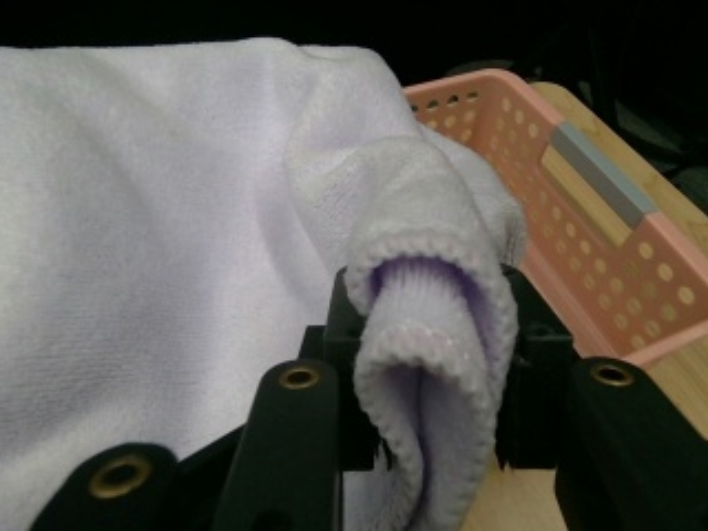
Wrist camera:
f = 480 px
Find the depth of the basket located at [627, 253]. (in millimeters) 252
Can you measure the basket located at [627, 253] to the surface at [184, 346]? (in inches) 9.0
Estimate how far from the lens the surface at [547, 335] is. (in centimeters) 7.3
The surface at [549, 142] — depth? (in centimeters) 29.5
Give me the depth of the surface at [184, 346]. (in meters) 0.137
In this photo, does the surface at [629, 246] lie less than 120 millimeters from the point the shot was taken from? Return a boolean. False
